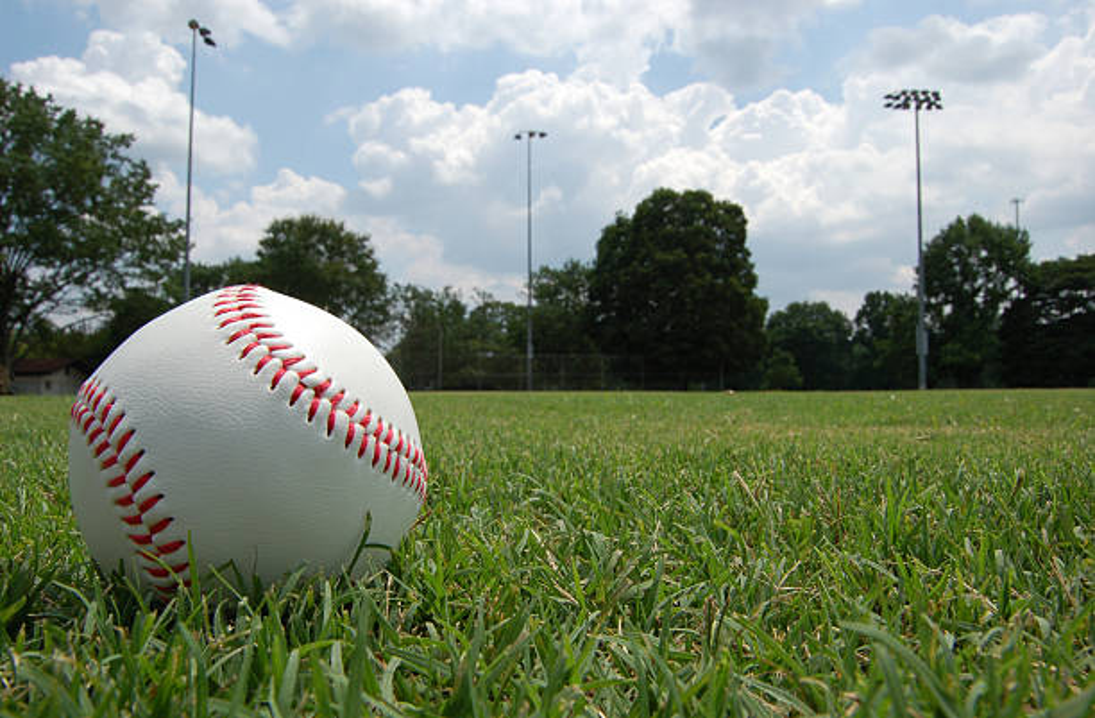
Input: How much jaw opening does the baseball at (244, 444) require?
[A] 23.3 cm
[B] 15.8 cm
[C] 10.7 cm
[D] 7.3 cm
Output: [D]
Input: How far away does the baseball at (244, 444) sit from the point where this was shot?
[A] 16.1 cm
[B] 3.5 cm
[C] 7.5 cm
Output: [A]
